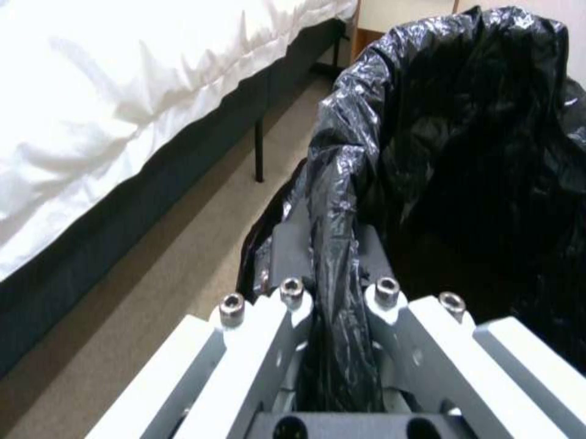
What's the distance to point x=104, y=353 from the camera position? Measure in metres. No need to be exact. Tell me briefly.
Maybe 0.59 meters.
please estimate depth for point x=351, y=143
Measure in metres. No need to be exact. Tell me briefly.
0.12 meters.
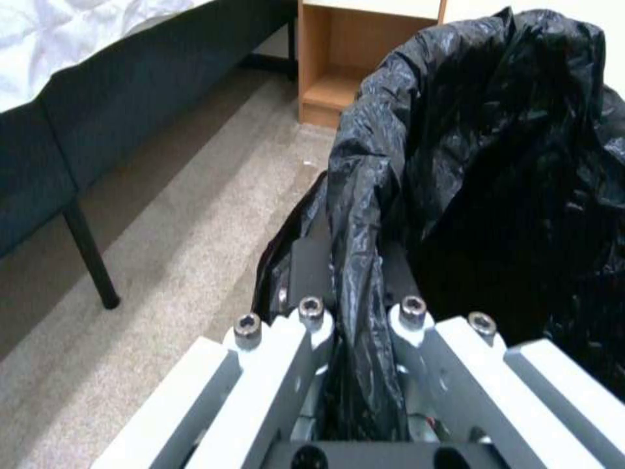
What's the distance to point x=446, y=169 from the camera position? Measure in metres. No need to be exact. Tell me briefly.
Maybe 0.18 meters.
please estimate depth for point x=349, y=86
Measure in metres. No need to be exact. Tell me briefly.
1.09 meters.
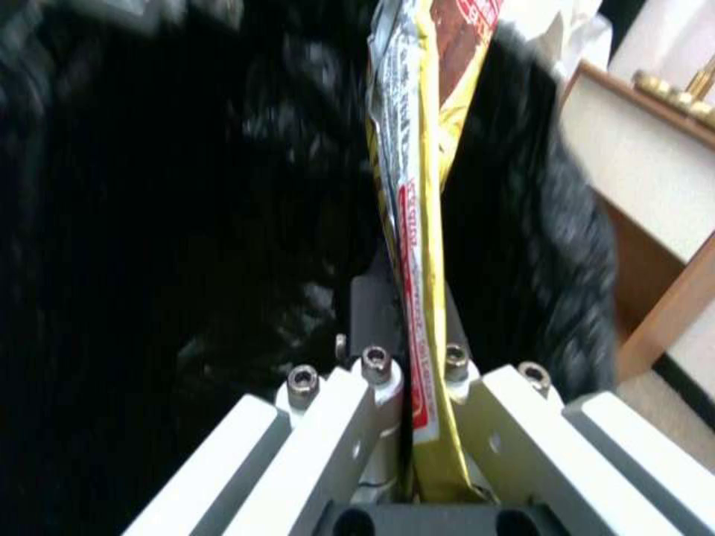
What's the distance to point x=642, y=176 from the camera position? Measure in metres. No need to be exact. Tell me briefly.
Maybe 0.76 meters.
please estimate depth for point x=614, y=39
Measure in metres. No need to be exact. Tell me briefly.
1.08 meters.
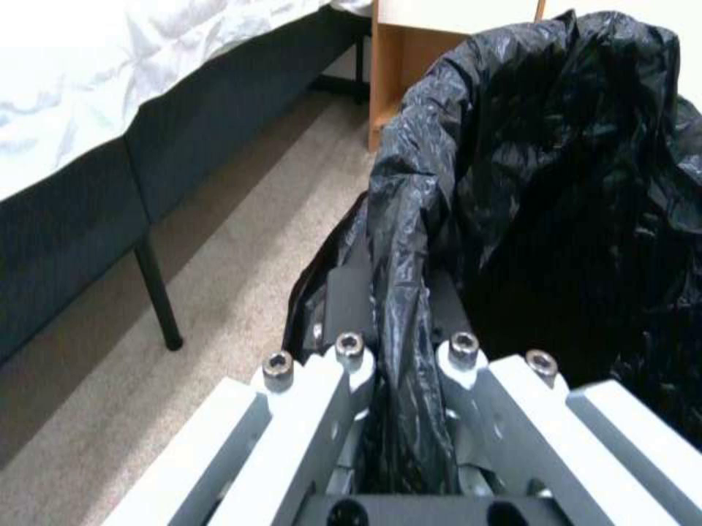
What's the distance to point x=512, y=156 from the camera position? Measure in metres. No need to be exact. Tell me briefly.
Maybe 0.17 meters.
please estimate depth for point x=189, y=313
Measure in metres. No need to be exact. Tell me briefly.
0.67 meters.
